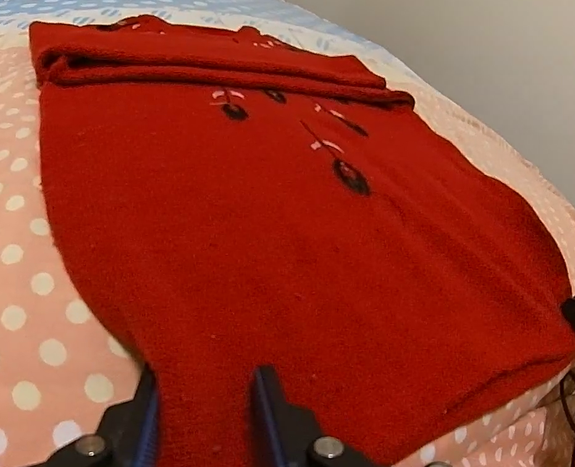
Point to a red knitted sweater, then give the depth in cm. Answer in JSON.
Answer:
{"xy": [267, 228], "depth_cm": 16.7}

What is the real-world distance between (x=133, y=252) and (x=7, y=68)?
26.3 cm

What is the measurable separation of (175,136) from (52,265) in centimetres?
10.7

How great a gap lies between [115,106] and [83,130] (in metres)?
0.039

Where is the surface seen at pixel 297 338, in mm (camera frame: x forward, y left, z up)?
(132, -4, -37)

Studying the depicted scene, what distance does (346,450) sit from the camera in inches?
2.96

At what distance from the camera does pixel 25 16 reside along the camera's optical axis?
383 millimetres

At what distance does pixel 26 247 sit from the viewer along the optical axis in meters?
0.122

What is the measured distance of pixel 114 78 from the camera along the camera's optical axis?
240 millimetres

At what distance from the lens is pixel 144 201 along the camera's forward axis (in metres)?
0.154

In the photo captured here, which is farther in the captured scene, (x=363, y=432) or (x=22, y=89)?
(x=22, y=89)

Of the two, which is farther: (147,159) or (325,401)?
(147,159)

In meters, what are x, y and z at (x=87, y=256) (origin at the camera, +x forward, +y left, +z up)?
(0.126, 0.073, -0.007)

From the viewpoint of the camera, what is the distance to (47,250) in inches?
4.89

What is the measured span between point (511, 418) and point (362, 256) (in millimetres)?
131

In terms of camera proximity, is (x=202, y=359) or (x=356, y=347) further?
(x=356, y=347)

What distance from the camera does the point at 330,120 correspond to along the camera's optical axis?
292mm

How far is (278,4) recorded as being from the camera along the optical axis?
967 mm
